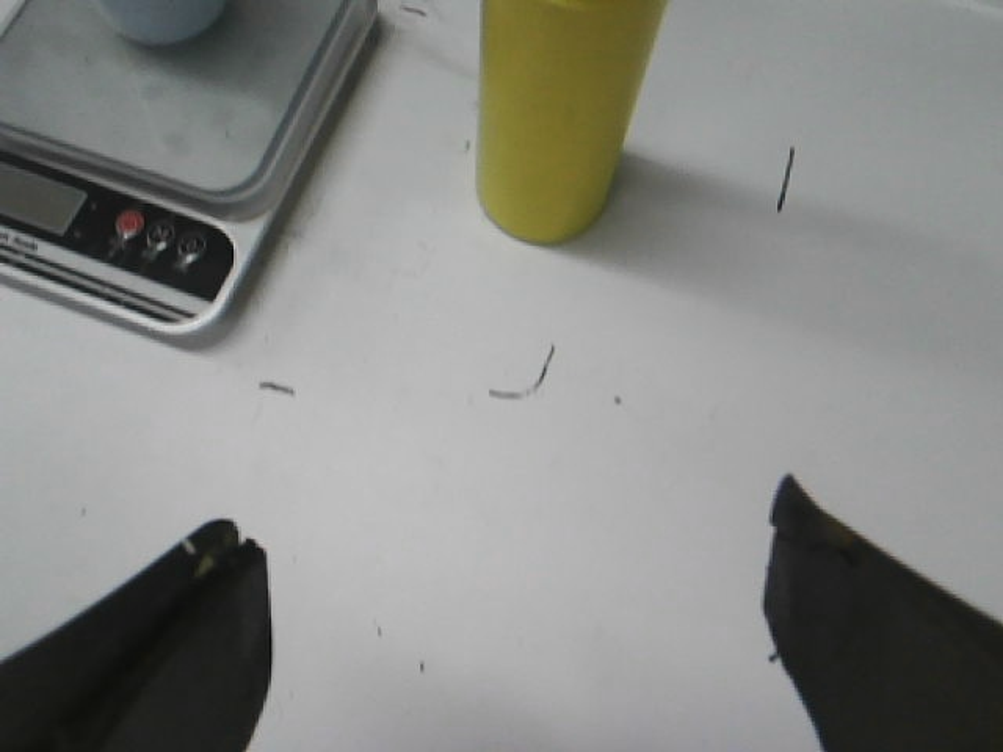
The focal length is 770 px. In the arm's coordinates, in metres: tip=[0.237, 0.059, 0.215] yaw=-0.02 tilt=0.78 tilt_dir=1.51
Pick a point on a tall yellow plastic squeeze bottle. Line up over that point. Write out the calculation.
Tall yellow plastic squeeze bottle: pixel (561, 61)
Where the gripper would land: (497, 653)
Error right in the picture ≈ 0.022 m
Error up in the picture ≈ 0.176 m
Picture right, in the arm's axes = (cos(yaw), sin(yaw)) = (cos(-0.02), sin(-0.02)) = (1.000, -0.020)
Picture up, in the arm's axes = (-sin(yaw), cos(yaw)) = (0.020, 1.000)
Move = error right × picture right + error up × picture up = 0.022 × (1.000, -0.020) + 0.176 × (0.020, 1.000) = (0.026, 0.176) m
Target = tip + move = (0.237, 0.059) + (0.026, 0.176) = (0.263, 0.235) m
Distance to move = √(0.026² + 0.176²) = 0.178 m
Lined up before the move (within 0.02 m)? 0.178 ≥ 0.02, so no
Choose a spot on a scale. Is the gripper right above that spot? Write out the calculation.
Scale: pixel (151, 160)
Where the gripper would land: (497, 653)
Error right in the picture ≈ -0.145 m
Error up in the picture ≈ 0.196 m
Picture right, in the arm's axes = (cos(yaw), sin(yaw)) = (cos(-0.02), sin(-0.02)) = (1.000, -0.020)
Picture up, in the arm's axes = (-sin(yaw), cos(yaw)) = (0.020, 1.000)
Move = error right × picture right + error up × picture up = -0.145 × (1.000, -0.020) + 0.196 × (0.020, 1.000) = (-0.141, 0.199) m
Target = tip + move = (0.237, 0.059) + (-0.141, 0.199) = (0.096, 0.258) m
Distance to move = √((-0.141)² + 0.199²) = 0.244 m
Lined up (within 0.02 m)? 0.244 ≥ 0.02, so no
